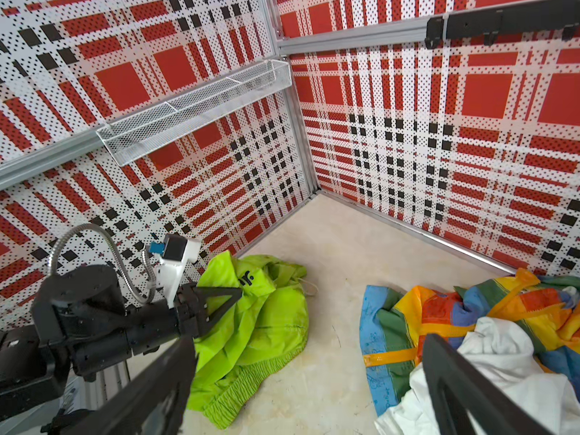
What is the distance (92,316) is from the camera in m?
0.291

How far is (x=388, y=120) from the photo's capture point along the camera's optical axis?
571 millimetres

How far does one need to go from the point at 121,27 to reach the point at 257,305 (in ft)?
1.889

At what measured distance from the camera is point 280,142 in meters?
0.828

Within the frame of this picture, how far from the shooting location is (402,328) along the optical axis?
1.446ft

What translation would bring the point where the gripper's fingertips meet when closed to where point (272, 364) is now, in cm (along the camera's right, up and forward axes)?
(-4.0, -22.1, 39.4)

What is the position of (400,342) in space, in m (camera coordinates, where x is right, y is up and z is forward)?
(0.206, -0.215, 0.437)

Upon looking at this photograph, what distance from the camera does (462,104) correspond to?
429mm

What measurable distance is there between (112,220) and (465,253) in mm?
870

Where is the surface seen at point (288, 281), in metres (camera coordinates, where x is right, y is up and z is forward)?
(-0.001, -0.133, 0.550)

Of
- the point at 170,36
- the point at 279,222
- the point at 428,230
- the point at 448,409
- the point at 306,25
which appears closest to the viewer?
the point at 448,409

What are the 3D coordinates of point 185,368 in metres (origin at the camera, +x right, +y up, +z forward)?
(-0.039, -0.054, 0.098)

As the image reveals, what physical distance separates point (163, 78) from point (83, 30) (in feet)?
0.451

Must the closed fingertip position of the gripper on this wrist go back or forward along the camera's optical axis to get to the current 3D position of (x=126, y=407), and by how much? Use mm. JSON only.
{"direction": "back", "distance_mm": 22}

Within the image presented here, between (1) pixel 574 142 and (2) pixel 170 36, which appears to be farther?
(2) pixel 170 36

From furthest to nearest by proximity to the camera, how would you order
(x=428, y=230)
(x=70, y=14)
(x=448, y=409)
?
1. (x=428, y=230)
2. (x=70, y=14)
3. (x=448, y=409)

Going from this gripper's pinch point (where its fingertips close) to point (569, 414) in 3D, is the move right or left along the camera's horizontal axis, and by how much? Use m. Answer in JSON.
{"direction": "right", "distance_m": 0.313}

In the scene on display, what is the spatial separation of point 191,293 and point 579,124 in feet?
2.041

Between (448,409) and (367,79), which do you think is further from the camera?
(367,79)

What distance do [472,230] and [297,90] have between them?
0.615 meters

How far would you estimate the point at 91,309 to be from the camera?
28.8 centimetres

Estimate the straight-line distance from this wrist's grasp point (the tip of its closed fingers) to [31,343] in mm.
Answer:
367

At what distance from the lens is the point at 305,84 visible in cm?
71.4

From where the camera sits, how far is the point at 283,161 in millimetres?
868

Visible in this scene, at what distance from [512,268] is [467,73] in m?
0.424

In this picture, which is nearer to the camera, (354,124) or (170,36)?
(170,36)

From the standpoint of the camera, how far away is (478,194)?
19.83 inches
